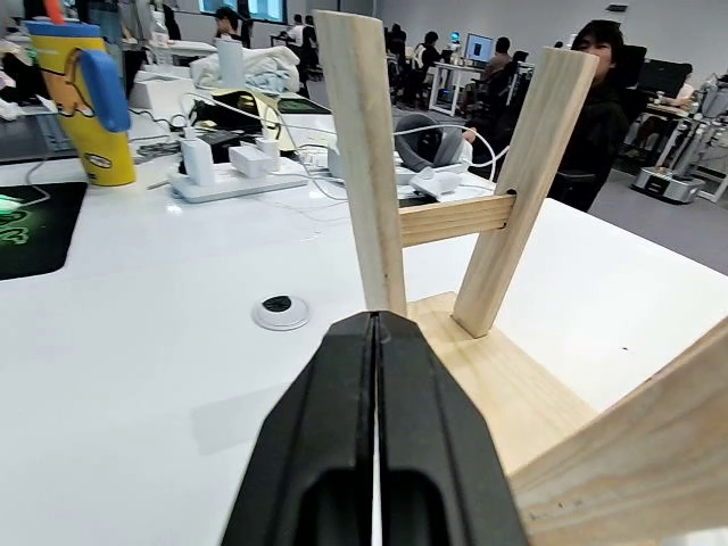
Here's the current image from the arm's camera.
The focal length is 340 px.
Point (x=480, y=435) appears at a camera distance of 0.060 meters.
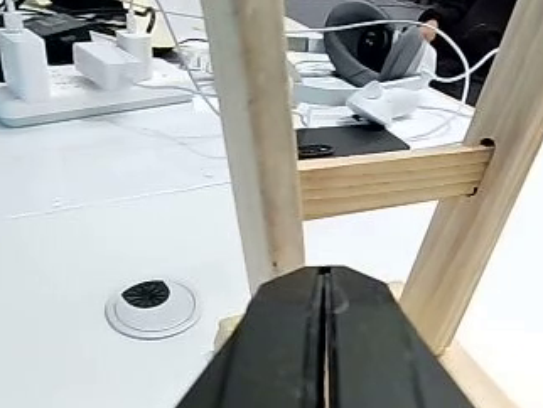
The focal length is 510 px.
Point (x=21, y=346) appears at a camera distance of 0.300 meters.
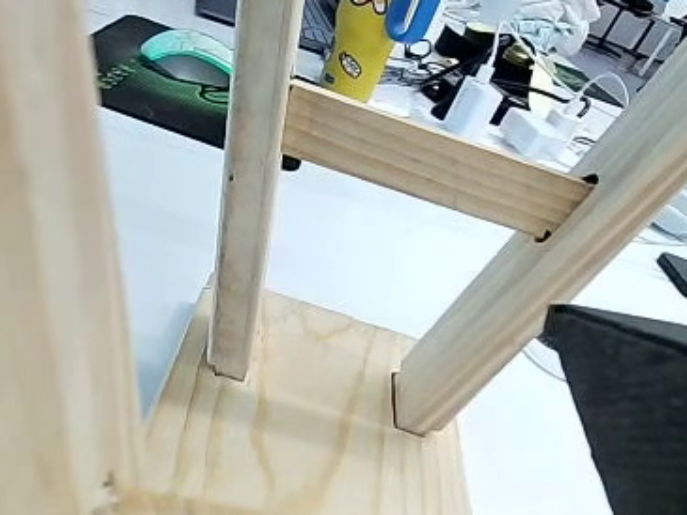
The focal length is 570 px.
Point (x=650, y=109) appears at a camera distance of 0.197 meters.
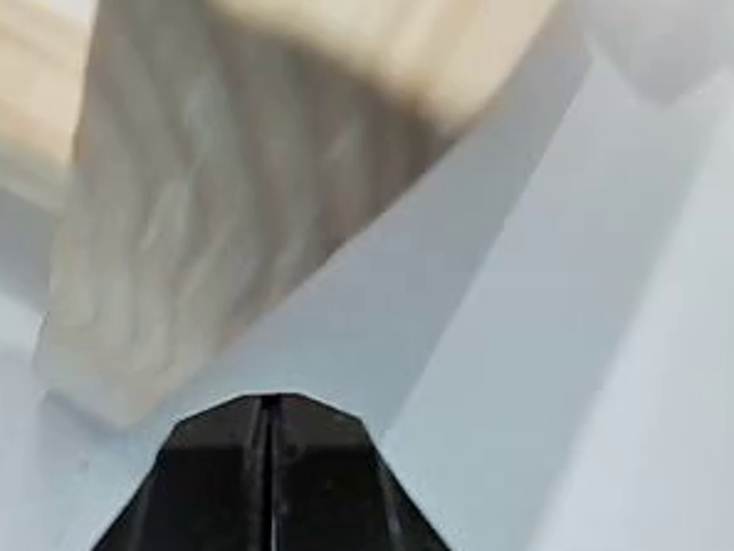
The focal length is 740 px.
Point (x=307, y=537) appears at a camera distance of 0.064 meters.
